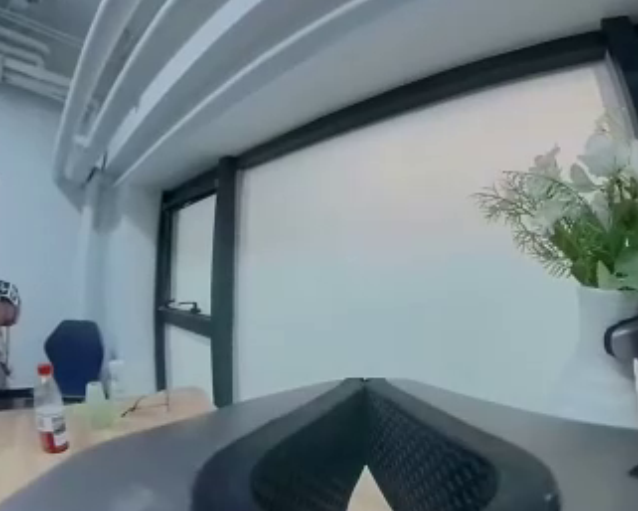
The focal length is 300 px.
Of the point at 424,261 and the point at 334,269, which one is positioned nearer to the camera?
the point at 424,261

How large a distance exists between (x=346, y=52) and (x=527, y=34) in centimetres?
50.7

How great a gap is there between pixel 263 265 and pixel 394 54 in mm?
1014

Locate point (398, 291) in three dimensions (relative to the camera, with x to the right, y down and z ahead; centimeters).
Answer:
(25.1, 11.6, 93.4)

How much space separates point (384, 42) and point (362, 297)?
2.605ft

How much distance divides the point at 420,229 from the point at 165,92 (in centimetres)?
133.3

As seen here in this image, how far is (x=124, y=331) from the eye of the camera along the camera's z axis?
1900 mm

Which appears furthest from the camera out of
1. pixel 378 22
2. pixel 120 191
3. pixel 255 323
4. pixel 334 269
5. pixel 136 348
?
pixel 120 191

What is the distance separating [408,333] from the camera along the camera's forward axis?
90.2 centimetres

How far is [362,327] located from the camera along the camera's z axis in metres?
1.017

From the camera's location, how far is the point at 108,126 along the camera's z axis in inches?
59.02

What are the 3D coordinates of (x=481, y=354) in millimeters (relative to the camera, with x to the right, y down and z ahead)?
(445, 284, 746)

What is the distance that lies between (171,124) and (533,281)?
182.8cm

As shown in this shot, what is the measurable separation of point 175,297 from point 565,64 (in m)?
2.388

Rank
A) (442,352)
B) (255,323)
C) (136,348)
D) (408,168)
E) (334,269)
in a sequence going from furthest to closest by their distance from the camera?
(136,348) → (255,323) → (334,269) → (408,168) → (442,352)

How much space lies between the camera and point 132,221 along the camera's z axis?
6.557 feet

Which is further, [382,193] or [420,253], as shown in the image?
[382,193]

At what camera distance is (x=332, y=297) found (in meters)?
1.112

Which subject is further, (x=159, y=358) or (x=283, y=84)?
(x=159, y=358)

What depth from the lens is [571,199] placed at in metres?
0.183

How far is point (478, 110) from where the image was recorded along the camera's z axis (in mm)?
773

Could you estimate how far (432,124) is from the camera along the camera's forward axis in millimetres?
875

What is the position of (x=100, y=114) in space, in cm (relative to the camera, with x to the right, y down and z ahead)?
(-122.8, -74.9, 139.9)
